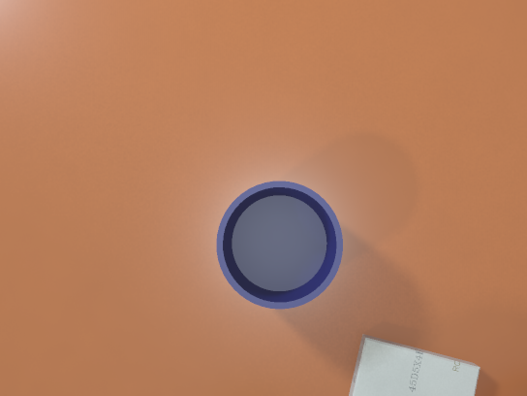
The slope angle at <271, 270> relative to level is 0°.
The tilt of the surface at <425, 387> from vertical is 90°.
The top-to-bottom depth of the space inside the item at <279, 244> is 1.2 inches.
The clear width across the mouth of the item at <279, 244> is 1.8 inches.
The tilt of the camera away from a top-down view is 4°.
